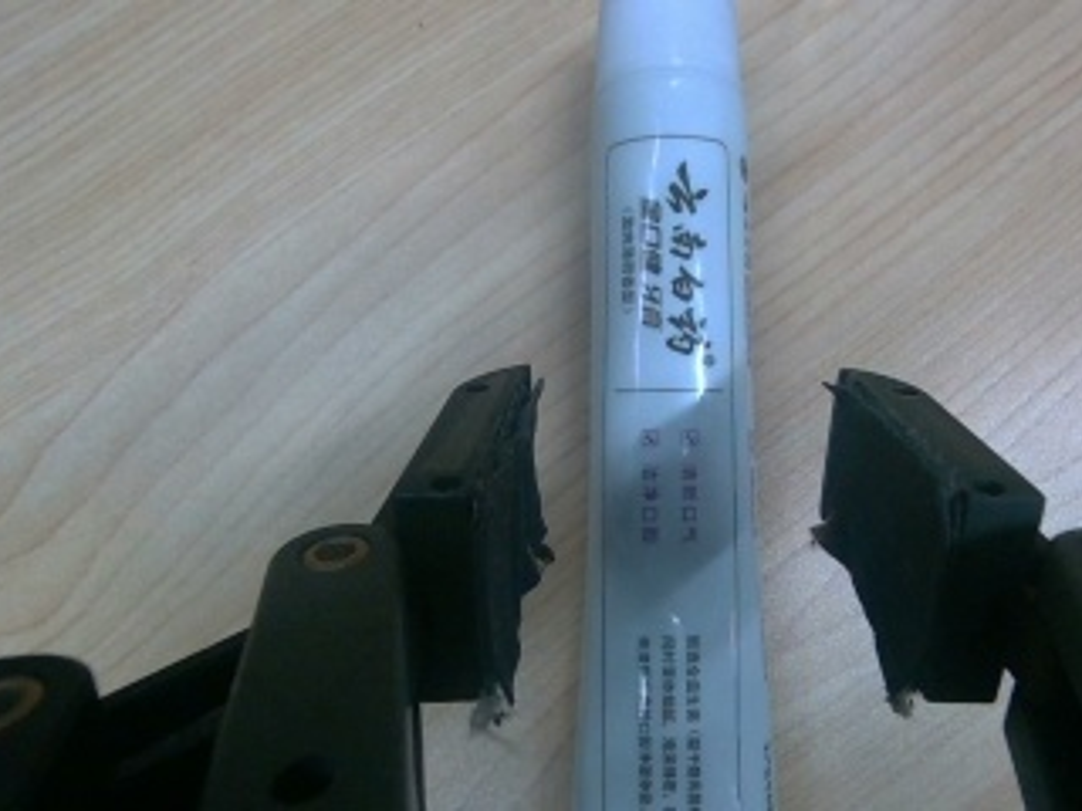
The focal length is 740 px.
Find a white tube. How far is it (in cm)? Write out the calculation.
Position in the image: (671, 691)
Edges: (593, 405), (748, 405)
Apparent size = 748 − 593 = 155 px
Actual size ≈ 2.7 cm
Depth = focal length × actual size / apparent size = 740 × 2.7 / 155 = 12.9 cm
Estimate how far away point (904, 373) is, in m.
0.153
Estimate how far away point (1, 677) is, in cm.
5.8
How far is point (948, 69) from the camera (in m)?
0.159
